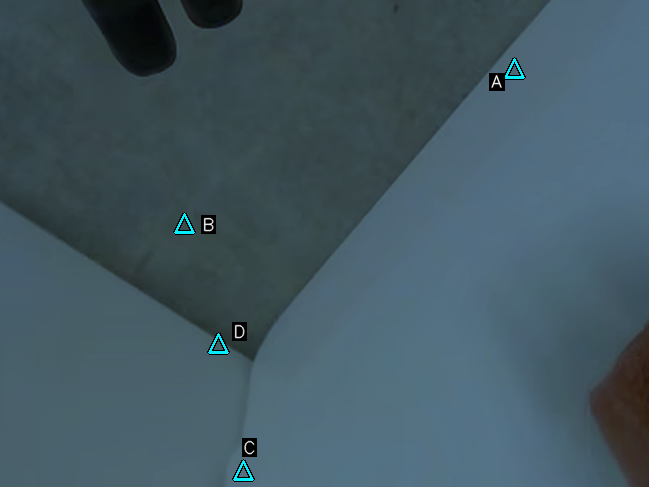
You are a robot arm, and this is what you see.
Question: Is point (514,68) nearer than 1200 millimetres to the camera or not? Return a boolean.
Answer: true

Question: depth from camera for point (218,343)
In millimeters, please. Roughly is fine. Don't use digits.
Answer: seven hundred six millimetres

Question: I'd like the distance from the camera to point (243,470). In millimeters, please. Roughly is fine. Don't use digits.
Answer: five hundred thirty-eight millimetres

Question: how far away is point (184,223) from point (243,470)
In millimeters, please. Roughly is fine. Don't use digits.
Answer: two hundred forty-eight millimetres

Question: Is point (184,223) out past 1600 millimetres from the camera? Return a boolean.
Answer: false

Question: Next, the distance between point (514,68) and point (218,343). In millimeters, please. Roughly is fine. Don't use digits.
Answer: three hundred eighty-two millimetres

